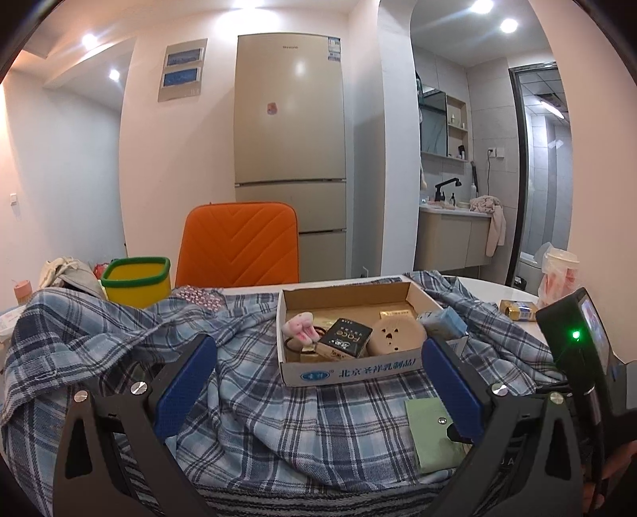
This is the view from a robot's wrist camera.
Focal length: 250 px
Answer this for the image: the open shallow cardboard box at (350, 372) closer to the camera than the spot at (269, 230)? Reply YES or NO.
YES
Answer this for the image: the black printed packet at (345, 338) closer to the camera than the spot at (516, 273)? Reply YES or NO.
YES
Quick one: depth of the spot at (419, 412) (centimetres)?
About 20.5 cm from the camera.
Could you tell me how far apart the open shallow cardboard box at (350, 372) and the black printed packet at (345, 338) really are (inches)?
roughly 1.6 in
